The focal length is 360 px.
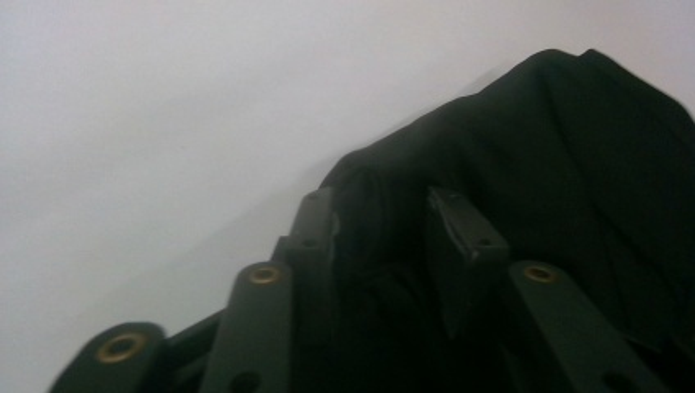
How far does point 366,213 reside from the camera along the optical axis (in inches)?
4.03

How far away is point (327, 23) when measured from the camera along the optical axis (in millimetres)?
166

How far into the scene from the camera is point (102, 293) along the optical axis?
0.093 metres

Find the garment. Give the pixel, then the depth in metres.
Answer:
[556,164], 0.145 metres

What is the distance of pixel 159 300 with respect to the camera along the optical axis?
9.5 cm

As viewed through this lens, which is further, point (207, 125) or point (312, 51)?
point (312, 51)

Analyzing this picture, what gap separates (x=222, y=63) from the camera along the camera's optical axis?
0.462 ft

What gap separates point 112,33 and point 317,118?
3.43 inches

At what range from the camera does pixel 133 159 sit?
113 mm

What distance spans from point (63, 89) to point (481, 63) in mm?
174

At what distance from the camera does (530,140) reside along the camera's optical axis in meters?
0.147

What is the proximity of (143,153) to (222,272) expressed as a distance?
0.161 ft

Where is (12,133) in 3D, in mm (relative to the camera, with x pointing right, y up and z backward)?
(-104, 20, -110)

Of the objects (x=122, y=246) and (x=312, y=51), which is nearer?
(x=122, y=246)

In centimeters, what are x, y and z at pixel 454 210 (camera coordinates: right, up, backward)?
(2.7, -0.3, -8.8)

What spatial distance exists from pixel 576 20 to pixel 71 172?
267 millimetres

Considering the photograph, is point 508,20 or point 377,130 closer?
point 377,130

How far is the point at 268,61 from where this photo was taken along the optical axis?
147mm
